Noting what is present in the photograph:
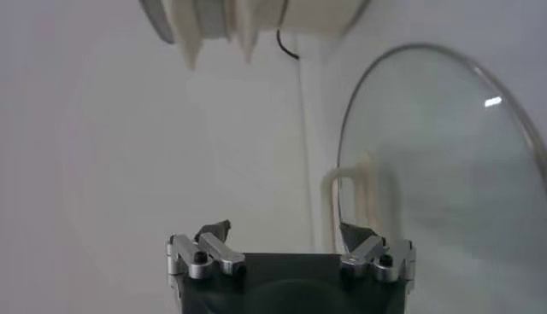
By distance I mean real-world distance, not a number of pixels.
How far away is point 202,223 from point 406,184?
16.29 inches

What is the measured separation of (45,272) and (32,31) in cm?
48.3

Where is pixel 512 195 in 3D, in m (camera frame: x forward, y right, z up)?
(0.172, 0.147, -0.021)

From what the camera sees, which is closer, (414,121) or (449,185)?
(449,185)

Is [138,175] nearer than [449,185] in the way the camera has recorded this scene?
No

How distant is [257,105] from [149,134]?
23.2 centimetres

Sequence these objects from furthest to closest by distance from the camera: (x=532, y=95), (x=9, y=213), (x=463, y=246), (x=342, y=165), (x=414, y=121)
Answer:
(x=9, y=213) > (x=342, y=165) > (x=414, y=121) > (x=463, y=246) > (x=532, y=95)

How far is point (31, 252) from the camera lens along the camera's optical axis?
1.733ft

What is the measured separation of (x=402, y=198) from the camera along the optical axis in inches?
11.19

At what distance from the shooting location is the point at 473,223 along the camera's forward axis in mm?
201

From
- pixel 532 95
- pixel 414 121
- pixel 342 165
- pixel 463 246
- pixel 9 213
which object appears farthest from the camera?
pixel 9 213

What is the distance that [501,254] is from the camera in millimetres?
182

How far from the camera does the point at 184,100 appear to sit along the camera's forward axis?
0.589 metres

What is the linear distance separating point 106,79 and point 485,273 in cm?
66.9

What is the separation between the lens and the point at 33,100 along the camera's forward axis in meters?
0.558

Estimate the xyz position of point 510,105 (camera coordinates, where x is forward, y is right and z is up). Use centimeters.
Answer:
(16.9, 14.3, 3.4)

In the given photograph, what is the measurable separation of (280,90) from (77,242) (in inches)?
20.01

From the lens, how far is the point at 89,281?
53.3 cm

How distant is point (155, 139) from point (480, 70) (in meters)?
0.544

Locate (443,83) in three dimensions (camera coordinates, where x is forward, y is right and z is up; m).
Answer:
(0.218, 0.132, 0.061)

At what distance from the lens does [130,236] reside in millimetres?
550

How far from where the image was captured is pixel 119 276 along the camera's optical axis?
1.770 feet
